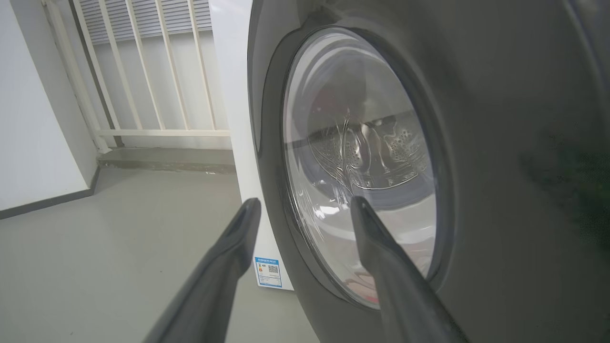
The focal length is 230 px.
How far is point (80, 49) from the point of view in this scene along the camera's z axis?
1.169 m

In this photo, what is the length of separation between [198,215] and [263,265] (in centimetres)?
49.9

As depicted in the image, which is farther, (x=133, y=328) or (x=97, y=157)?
(x=97, y=157)

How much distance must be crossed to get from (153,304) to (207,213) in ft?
1.396

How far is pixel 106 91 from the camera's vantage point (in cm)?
128.3

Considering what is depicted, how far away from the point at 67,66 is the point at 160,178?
0.784 metres

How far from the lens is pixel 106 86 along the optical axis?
50.68 inches

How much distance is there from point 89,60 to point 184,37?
1.840 ft

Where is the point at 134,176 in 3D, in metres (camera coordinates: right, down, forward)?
(-0.984, -0.046, 1.302)

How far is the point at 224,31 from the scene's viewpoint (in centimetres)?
36.4

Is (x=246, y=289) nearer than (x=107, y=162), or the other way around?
(x=246, y=289)

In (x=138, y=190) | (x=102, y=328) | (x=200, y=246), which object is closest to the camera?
(x=102, y=328)

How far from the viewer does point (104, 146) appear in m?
1.398

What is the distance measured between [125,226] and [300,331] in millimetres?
809

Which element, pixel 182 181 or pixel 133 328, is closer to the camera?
pixel 133 328

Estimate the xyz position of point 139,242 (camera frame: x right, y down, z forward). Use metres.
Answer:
(-0.605, 0.213, 0.823)

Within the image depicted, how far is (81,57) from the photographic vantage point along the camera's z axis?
118.8 cm

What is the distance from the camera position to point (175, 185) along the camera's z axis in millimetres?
1207

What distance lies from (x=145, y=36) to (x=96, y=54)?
1.071 ft

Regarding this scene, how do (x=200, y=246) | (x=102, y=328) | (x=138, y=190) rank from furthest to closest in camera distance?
(x=138, y=190) > (x=200, y=246) > (x=102, y=328)

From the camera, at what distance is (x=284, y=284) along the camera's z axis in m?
0.643

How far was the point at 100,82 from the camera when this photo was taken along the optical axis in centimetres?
124.9

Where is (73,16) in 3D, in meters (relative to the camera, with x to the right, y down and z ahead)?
(-1.205, -0.866, 1.095)
